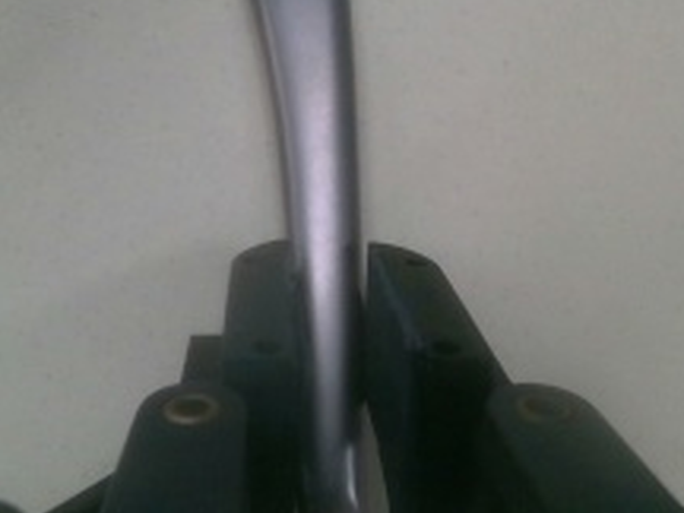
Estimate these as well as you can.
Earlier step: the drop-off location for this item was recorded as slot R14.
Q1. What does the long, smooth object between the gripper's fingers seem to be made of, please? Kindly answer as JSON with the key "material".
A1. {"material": "metal"}

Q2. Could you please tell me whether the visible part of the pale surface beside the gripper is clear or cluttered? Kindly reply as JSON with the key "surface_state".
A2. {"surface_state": "clear"}

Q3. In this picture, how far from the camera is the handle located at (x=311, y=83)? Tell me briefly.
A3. 102 mm or so.

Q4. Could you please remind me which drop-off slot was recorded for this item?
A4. Slot R14.

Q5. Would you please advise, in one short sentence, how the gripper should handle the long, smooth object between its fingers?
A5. Please close both fingers evenly on its sides and hold it firmly so that it doesn't slip or twist.

